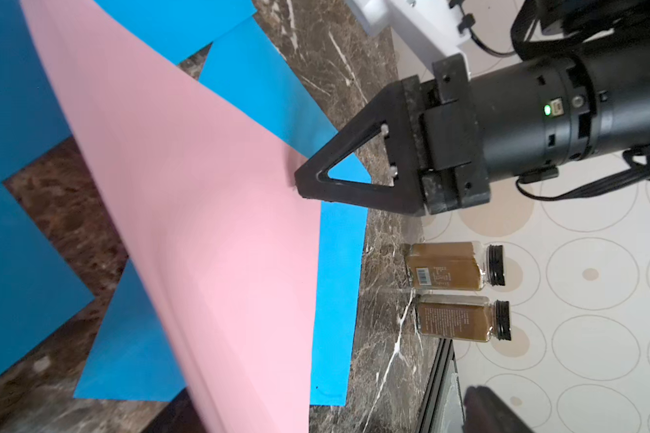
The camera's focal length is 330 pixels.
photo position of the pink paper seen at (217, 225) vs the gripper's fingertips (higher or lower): higher
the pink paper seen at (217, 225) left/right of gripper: left
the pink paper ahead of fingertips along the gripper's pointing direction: 8 centimetres
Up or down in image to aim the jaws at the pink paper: up
